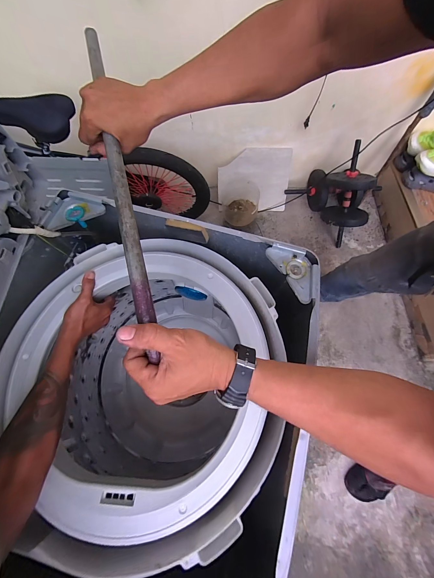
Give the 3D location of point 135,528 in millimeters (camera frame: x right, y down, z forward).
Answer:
(-106, 314, 405)

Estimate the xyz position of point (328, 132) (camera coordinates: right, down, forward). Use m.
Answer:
(0.514, -0.719, 1.045)

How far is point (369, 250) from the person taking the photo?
4.147 feet

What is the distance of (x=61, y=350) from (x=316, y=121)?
122.7 centimetres

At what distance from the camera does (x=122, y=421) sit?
2.613ft

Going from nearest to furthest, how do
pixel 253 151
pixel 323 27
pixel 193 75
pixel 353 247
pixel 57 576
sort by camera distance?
pixel 323 27
pixel 193 75
pixel 57 576
pixel 253 151
pixel 353 247

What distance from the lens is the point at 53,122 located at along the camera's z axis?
27.44 inches

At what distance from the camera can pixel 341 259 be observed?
1.263 metres

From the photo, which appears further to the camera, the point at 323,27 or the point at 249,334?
the point at 249,334

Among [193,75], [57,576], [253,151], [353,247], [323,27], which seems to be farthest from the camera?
[353,247]

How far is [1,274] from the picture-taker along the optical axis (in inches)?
16.37

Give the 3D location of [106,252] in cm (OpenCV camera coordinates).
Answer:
(-21.6, -8.0, 51.7)

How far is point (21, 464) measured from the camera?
36.6cm

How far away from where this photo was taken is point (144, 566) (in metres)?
0.393

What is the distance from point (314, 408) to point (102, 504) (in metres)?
0.338

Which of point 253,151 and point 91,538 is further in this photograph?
point 253,151

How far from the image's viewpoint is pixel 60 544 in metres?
0.405

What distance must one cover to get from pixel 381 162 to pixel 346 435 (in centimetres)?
138.6

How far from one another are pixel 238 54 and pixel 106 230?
0.494 meters

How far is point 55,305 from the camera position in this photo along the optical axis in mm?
499

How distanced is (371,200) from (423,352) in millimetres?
799

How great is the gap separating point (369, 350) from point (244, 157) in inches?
41.59

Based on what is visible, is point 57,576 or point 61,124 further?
point 61,124
